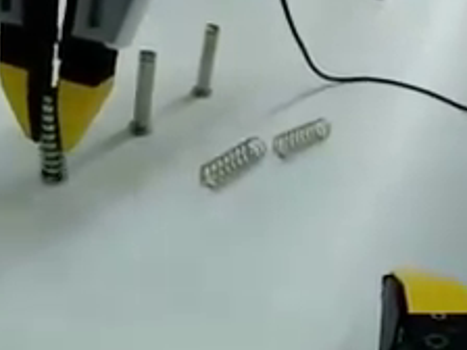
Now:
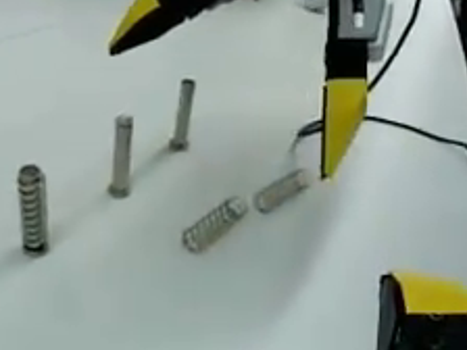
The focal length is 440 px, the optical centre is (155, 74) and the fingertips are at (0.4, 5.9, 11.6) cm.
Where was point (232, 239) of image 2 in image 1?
[251, 181]
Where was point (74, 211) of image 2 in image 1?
[94, 144]
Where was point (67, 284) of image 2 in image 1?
[84, 214]
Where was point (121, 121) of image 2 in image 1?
[145, 55]
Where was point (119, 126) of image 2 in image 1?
[143, 59]
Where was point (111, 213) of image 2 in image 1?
[132, 149]
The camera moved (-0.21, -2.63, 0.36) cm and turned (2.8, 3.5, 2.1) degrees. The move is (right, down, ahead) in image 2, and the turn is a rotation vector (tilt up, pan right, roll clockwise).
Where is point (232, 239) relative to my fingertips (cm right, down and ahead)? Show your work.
In image 1: (251, 181)
Lens distortion: too large to triangulate
Depth by eye ≈ 26.0 cm
Right of the camera ≈ 4.8 cm
Down from the camera ≈ 10.4 cm
From the fingertips = (right, down, depth) - fingertips = (4.8, 10.4, 26.0) - (0.4, 5.9, 11.6) = (4.4, 4.5, 14.4) cm
Would closing now pinch that exact spot? no
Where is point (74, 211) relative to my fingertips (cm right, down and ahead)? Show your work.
In image 1: (94, 144)
Lens distortion: too large to triangulate
Depth by eye ≈ 27.3 cm
Right of the camera ≈ -5.3 cm
Down from the camera ≈ 8.9 cm
From the fingertips = (right, down, depth) - fingertips = (-5.3, 8.9, 27.3) - (0.4, 5.9, 11.6) = (-5.7, 3.0, 15.7) cm
Would closing now pinch that exact spot? no
